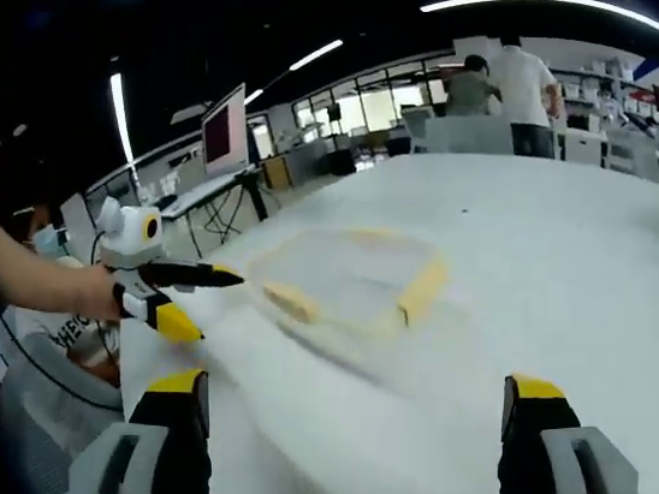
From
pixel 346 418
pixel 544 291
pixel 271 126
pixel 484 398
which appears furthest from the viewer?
pixel 271 126

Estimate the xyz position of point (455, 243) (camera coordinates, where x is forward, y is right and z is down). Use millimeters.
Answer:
(323, 173, -7)

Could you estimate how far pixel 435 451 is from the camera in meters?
0.113

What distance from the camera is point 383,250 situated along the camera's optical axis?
0.356 m

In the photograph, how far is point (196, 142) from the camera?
4.860 metres

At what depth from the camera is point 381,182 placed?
0.723 m

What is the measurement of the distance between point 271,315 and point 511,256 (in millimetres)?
309

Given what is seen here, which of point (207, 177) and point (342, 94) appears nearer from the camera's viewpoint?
point (207, 177)

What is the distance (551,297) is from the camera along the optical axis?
0.594ft

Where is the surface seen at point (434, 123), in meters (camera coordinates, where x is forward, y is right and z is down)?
(1.143, 0.533, -0.662)

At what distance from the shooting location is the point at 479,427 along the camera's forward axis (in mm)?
115

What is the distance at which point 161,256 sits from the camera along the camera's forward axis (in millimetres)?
283

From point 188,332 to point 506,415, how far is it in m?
0.228

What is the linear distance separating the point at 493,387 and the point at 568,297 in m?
0.139

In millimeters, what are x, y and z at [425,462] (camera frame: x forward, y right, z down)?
(109, 58, 135)

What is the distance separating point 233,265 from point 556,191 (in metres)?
0.702

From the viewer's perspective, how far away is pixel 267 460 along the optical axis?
13.6cm

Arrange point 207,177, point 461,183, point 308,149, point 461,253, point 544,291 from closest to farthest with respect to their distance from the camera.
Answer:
1. point 544,291
2. point 461,253
3. point 461,183
4. point 207,177
5. point 308,149

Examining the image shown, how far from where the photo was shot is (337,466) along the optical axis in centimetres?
12.3

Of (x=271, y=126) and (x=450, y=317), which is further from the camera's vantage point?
(x=271, y=126)

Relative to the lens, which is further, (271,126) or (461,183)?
(271,126)

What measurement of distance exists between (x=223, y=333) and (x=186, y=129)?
241.62 inches

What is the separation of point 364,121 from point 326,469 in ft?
19.278
